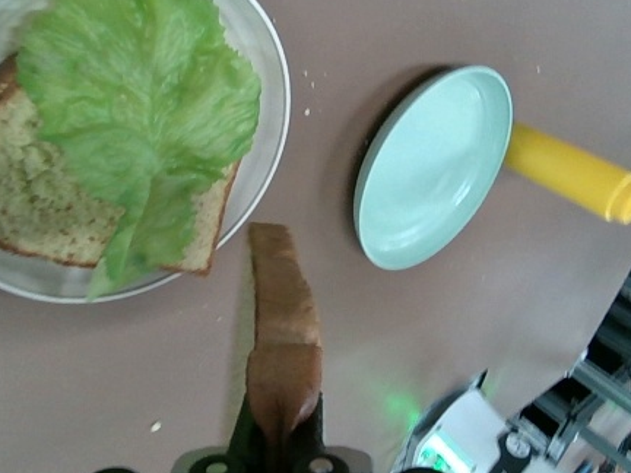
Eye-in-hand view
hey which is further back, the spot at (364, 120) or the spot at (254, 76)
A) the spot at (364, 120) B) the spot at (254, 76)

A)

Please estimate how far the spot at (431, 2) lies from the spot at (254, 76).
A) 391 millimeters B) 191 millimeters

B)

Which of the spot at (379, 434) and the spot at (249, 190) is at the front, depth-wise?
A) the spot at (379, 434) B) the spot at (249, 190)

B)

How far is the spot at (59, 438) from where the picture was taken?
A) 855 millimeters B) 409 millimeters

B)

